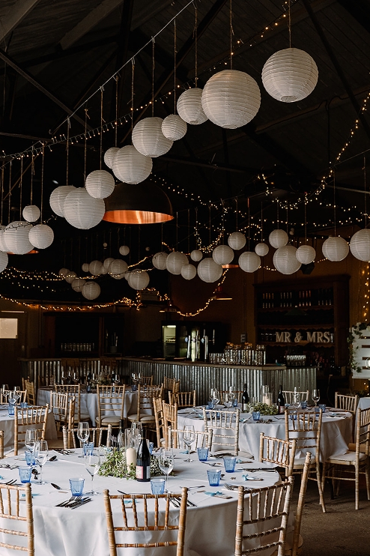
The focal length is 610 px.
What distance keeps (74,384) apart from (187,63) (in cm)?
619

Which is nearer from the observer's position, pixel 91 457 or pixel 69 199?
pixel 91 457

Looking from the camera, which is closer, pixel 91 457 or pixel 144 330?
pixel 91 457

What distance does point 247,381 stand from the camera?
36.4 ft

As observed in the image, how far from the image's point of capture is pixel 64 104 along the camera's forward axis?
712 cm

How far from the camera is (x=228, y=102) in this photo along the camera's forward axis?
3699 millimetres

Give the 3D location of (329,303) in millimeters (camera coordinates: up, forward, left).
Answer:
(-602, 14751, -3469)

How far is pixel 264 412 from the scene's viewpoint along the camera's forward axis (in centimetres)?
766

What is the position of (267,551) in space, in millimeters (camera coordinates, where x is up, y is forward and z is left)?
(-1581, 3552, -479)

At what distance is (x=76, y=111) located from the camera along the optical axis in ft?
23.5

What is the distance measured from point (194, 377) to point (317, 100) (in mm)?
5697

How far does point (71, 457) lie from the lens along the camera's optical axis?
4692 mm

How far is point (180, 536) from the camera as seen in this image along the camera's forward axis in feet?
10.4

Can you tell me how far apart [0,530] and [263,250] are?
7082mm

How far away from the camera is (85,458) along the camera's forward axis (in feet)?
14.6

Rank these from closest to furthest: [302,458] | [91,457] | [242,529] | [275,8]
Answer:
[242,529] < [91,457] < [302,458] < [275,8]

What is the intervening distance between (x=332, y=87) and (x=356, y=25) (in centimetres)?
144

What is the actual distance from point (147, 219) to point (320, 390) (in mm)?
9172

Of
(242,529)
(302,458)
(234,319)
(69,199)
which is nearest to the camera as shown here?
(242,529)

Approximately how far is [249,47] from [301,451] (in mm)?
6604

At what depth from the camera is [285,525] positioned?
3.51 m

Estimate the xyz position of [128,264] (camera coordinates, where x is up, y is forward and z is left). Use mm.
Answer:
(357, 15739, 1461)

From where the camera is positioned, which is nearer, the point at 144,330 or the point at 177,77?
the point at 177,77
